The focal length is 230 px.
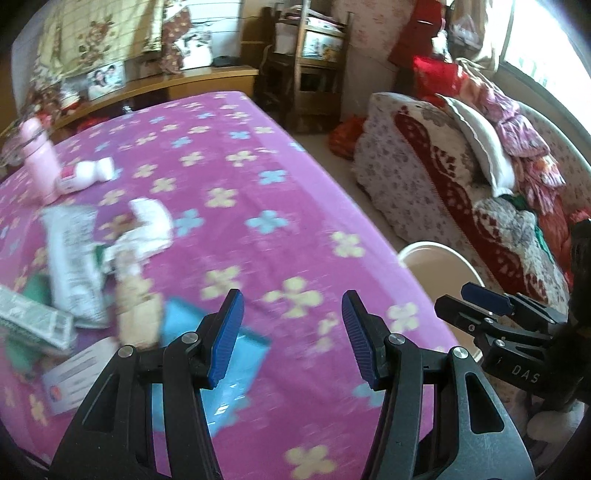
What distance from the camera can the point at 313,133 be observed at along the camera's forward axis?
139.4cm

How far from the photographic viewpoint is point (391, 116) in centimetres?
69.9

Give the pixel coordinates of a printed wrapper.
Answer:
(70, 266)

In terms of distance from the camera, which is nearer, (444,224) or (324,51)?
(444,224)

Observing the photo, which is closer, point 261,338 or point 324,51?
point 261,338

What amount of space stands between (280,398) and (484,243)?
66.9cm

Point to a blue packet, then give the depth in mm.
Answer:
(238, 368), 148 mm

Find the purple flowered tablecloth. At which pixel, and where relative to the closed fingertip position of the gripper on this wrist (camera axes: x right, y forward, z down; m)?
(259, 177), offset (-0.048, 0.187, -0.126)

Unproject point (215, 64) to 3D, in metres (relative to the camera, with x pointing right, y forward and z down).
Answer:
(-0.513, 1.102, -1.165)

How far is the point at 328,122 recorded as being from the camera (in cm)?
136.8

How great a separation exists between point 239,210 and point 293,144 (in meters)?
0.202

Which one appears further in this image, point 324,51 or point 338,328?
point 324,51

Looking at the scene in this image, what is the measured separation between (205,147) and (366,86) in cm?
143.1

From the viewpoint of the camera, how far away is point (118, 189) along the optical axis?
0.886ft

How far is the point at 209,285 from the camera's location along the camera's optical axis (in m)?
0.206

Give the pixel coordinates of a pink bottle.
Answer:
[37,159]

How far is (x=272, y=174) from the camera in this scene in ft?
1.074

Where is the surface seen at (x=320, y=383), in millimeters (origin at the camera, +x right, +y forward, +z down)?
(24, 164, 119)

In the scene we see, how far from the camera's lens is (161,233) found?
0.208m

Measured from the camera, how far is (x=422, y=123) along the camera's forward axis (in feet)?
1.952

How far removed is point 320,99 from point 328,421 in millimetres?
1501

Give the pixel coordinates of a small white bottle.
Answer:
(85, 174)
